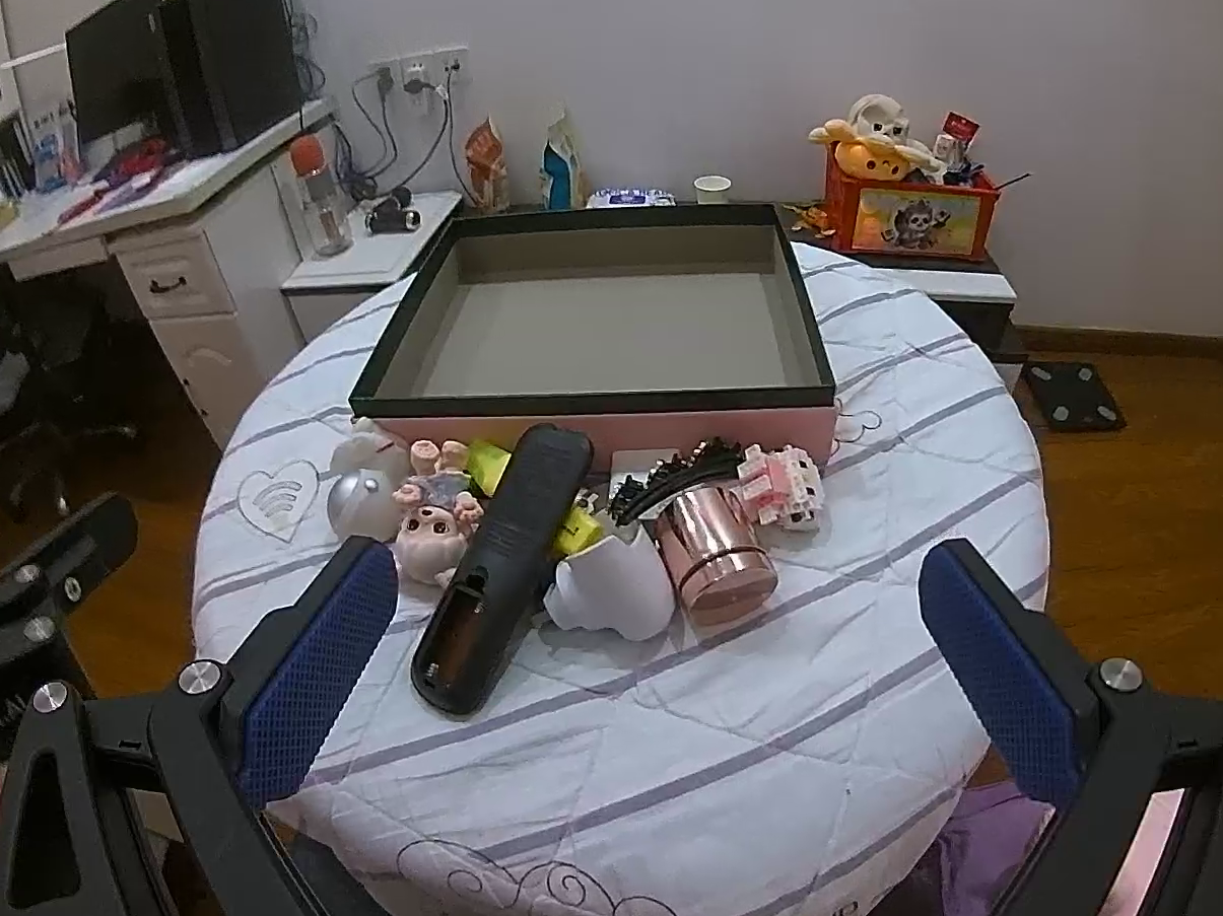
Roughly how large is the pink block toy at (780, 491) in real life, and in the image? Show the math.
Actual span ≈ 4.1 cm
Endpoints: (780, 449), (780, 526)
Span in pixels = 526 - 449 = 77 px
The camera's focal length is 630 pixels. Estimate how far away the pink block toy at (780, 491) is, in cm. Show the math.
Depth = focal length · actual span / span in pixels = 630 · 4.1 / 77 = 33.5 cm
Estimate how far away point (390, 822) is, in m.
0.204
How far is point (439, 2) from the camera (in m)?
1.134
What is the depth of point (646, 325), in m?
0.475
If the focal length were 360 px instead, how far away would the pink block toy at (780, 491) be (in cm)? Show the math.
Depth = focal length · actual span / span in pixels = 360 · 4.1 / 77 = 19.2 cm
